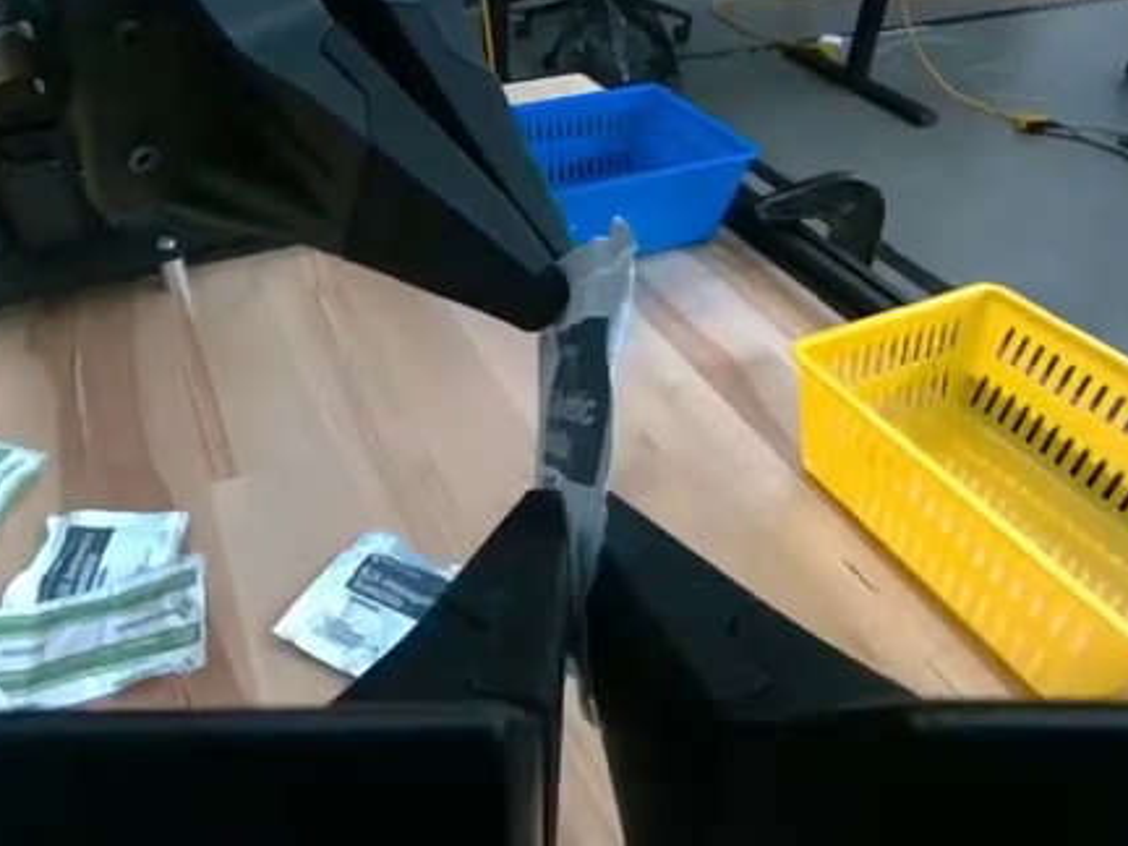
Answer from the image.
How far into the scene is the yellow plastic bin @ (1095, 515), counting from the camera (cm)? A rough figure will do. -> about 32 centimetres
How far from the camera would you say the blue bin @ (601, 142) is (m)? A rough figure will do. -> about 0.55 metres
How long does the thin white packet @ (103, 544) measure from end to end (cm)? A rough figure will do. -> about 6 centimetres
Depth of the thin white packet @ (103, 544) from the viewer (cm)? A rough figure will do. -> about 31 centimetres
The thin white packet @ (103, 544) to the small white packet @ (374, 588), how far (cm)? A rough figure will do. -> about 11 centimetres
